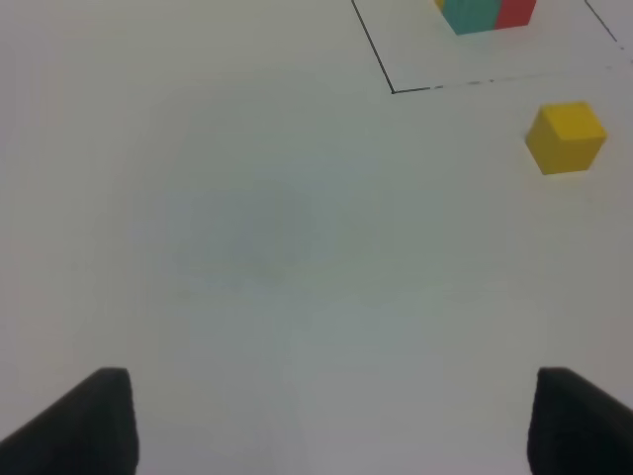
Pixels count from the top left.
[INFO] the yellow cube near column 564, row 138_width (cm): 6.3
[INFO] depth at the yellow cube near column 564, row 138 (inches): 18.1
